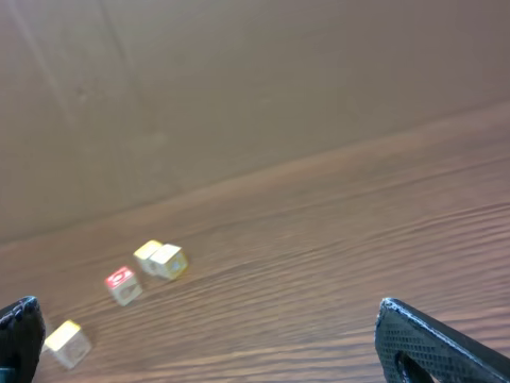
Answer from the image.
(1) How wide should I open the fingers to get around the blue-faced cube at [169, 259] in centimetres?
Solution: roughly 3.8 cm
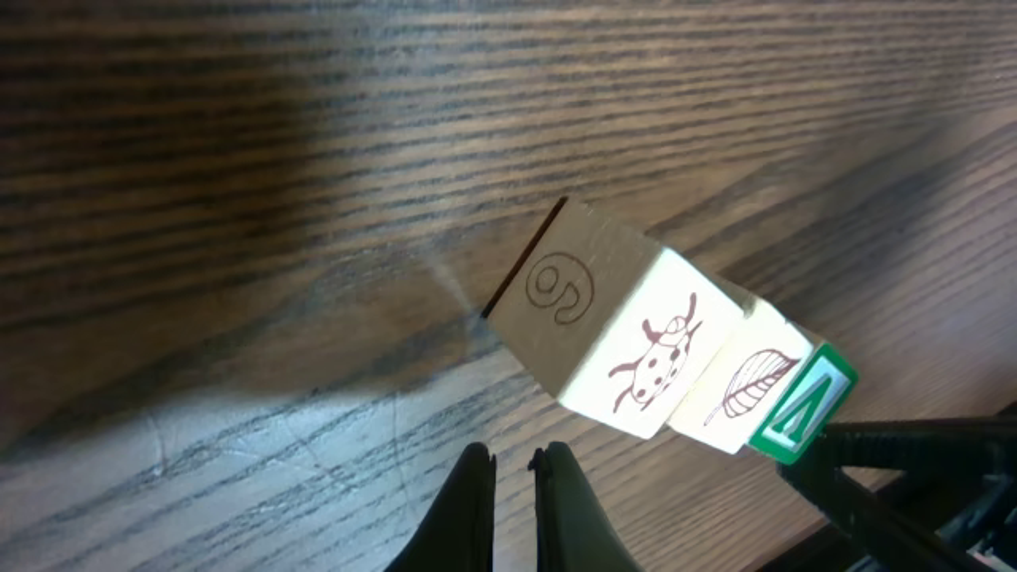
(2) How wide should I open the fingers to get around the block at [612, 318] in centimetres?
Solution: roughly 3.9 cm
